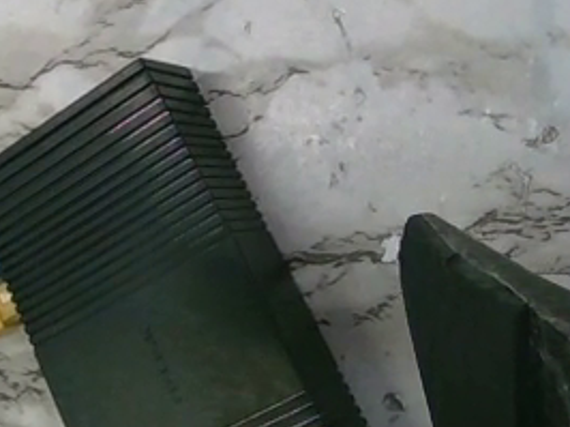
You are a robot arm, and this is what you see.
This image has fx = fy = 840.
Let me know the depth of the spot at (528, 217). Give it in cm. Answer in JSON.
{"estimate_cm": 20.5}
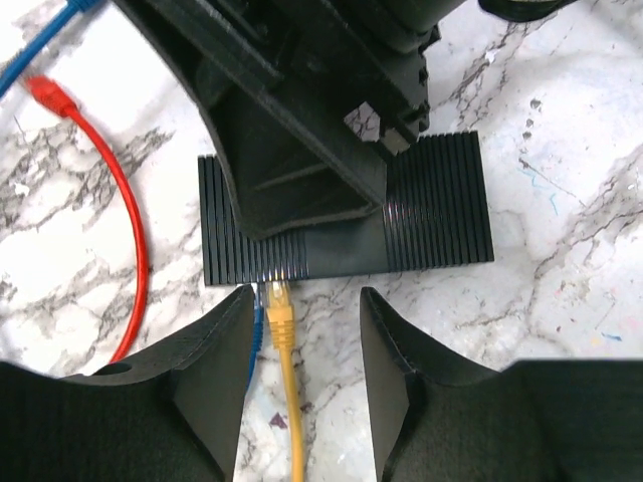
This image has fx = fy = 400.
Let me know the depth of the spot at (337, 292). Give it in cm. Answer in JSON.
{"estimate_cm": 21.4}
